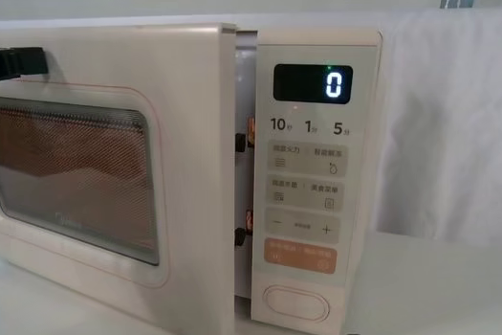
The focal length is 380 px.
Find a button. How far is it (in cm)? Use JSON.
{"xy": [296, 301], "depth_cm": 32.4}
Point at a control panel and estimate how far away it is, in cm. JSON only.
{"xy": [306, 197], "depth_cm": 28.5}
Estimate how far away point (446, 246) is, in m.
0.523
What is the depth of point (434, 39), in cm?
52.7
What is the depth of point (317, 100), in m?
0.256
